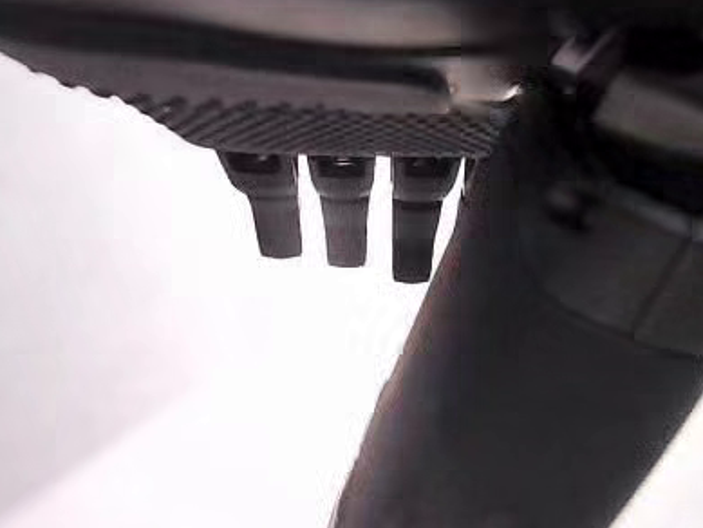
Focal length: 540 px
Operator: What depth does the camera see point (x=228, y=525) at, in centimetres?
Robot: around 52.1cm
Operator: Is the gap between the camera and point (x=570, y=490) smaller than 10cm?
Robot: yes
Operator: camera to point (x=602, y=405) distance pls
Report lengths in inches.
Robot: around 2.5in
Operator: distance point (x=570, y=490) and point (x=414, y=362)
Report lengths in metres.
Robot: around 0.028m
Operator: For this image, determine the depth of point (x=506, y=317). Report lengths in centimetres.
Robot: around 6.2cm
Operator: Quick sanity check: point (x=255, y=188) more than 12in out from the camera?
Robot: no
